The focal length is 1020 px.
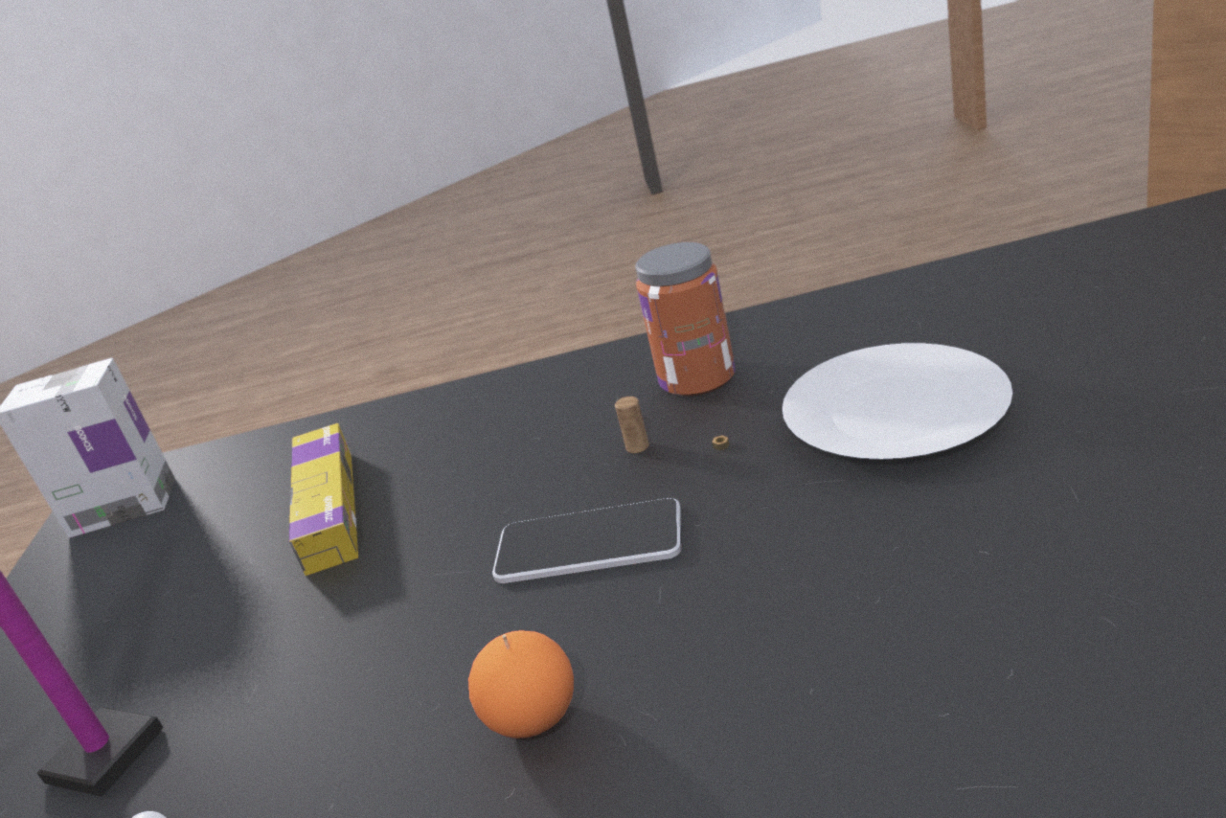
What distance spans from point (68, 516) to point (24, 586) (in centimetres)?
8.2

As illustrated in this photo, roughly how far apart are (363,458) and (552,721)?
48.0 cm

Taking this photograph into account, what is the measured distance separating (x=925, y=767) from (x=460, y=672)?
0.326 meters

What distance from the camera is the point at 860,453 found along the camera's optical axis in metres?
0.829

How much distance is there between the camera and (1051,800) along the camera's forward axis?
0.541 metres

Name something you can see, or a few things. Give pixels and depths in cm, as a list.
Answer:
- plate (896, 400): 90.5 cm
- box (322, 501): 90.8 cm

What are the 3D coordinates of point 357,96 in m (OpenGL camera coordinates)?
(-1.030, 1.262, -4.109)

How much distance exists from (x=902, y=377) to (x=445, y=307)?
2419mm

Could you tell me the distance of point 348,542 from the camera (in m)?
0.878

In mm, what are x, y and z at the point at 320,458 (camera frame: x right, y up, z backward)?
(-282, -47, -980)

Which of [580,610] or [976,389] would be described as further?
[976,389]

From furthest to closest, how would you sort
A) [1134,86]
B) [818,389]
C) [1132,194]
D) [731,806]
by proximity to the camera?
[1134,86] → [1132,194] → [818,389] → [731,806]

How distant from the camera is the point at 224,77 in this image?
3762mm

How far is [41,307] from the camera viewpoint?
11.671ft

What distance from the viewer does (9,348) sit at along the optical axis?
352.3 centimetres

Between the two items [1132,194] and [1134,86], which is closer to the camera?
[1132,194]

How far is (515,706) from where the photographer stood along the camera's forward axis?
0.628 meters

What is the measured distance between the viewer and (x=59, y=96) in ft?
11.276
